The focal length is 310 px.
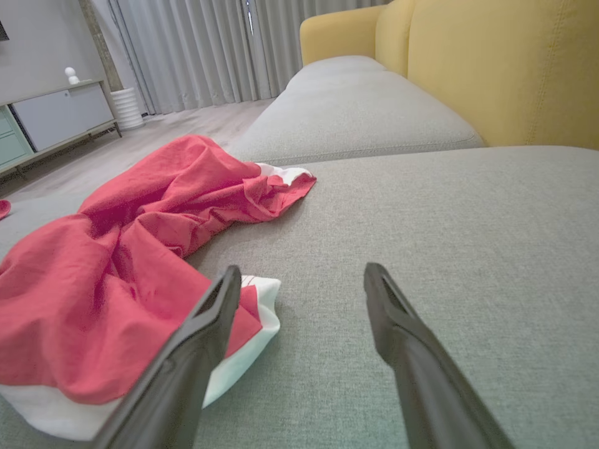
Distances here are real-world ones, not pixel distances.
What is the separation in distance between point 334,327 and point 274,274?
0.218ft

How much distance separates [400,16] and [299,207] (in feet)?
5.221

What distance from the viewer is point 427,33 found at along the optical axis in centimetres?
112.4

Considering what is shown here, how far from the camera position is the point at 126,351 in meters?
0.148

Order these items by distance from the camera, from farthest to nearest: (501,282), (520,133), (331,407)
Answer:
1. (520,133)
2. (501,282)
3. (331,407)

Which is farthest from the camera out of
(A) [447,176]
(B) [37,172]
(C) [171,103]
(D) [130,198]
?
(C) [171,103]

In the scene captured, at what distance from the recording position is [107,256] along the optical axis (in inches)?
8.02

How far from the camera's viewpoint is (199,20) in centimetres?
330.5

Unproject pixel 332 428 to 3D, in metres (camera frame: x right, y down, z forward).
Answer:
(0.017, 0.102, 0.146)

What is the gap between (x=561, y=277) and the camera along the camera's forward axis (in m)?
0.200

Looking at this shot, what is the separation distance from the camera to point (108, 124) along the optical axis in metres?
2.707

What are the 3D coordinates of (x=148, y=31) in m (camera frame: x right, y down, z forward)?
(-1.620, -2.066, 3.389)

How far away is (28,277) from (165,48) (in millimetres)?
4030

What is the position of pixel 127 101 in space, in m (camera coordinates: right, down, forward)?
(-1.658, -1.187, 3.026)

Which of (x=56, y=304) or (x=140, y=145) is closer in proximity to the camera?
(x=56, y=304)

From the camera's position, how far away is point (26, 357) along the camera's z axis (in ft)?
0.496

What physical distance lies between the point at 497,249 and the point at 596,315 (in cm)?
7.2

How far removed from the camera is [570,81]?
0.481 metres

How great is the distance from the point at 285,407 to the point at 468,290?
0.139 m

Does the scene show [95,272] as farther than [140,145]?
No

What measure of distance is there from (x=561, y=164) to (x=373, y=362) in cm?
35.3

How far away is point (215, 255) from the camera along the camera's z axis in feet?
0.867

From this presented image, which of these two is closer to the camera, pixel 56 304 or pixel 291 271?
pixel 56 304
